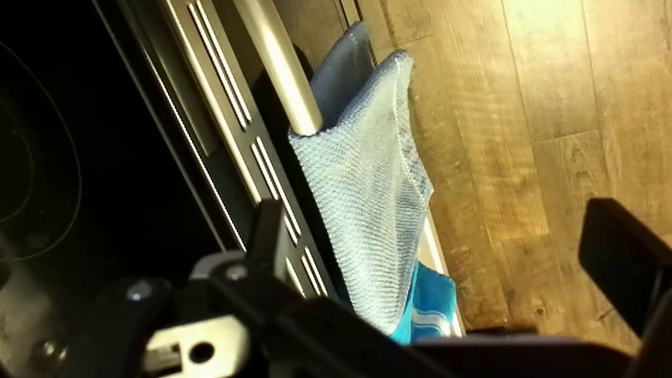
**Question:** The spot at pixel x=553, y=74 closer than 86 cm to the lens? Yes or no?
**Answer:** no

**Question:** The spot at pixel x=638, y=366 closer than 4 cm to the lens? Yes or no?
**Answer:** no

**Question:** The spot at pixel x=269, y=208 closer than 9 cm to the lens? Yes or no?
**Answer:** no

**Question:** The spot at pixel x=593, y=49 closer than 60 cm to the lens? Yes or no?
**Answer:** no

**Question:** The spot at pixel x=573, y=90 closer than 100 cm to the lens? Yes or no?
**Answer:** no

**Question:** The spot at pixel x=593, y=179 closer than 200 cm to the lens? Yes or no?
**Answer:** yes

